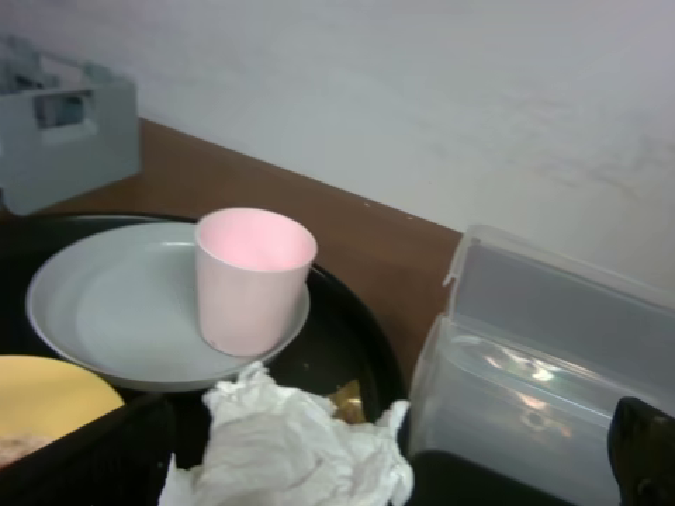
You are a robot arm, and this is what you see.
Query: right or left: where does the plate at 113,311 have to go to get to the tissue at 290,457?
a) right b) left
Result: a
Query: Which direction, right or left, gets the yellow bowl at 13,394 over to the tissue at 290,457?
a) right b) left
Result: a
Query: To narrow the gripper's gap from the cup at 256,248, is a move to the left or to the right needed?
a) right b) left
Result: b
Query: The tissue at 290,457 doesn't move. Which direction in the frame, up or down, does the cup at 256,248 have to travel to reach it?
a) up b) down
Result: b
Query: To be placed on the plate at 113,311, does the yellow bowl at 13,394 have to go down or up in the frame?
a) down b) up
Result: b
